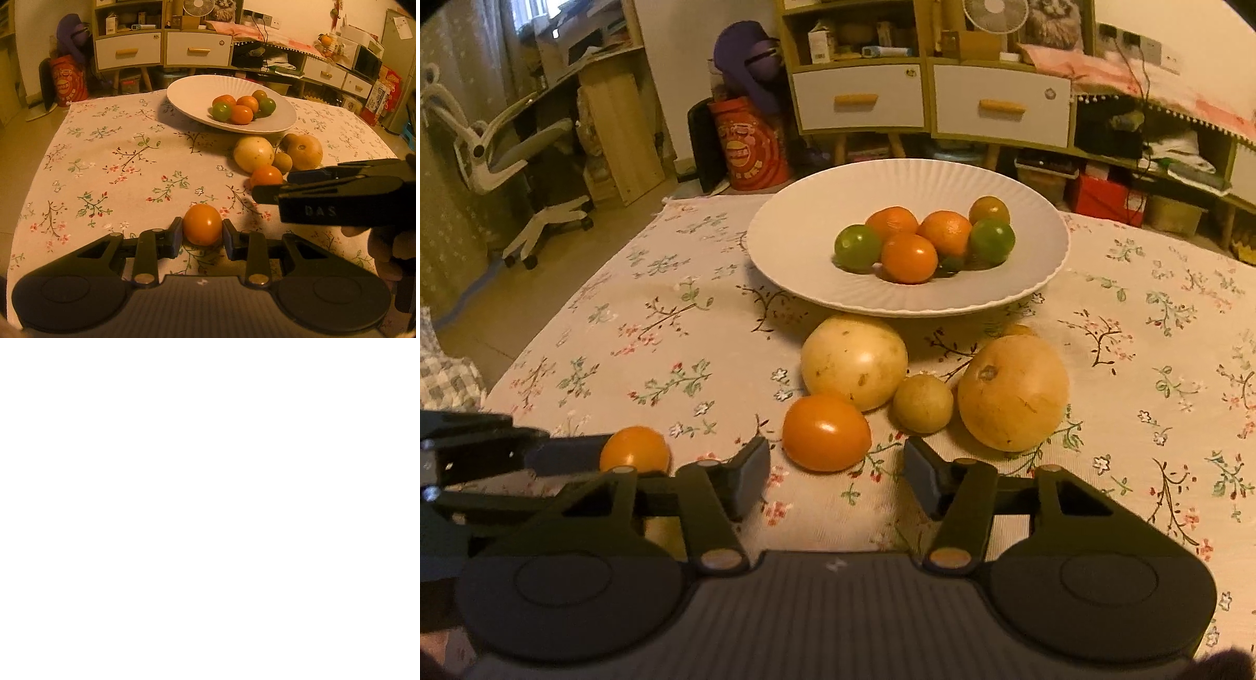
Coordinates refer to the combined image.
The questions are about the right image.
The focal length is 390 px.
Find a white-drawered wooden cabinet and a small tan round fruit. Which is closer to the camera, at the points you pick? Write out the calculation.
White-drawered wooden cabinet: at (939, 100), depth ~ 82.6 cm
Small tan round fruit: at (923, 404), depth ~ 16.4 cm
Compare the depths: 16.4 < 82.6
Answer: small tan round fruit
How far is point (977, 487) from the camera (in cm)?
8.1
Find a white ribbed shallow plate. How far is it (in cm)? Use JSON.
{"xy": [796, 231], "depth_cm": 26.4}
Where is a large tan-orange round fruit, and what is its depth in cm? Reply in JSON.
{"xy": [1013, 392], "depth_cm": 13.9}
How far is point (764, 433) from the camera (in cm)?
18.6
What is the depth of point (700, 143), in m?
1.106
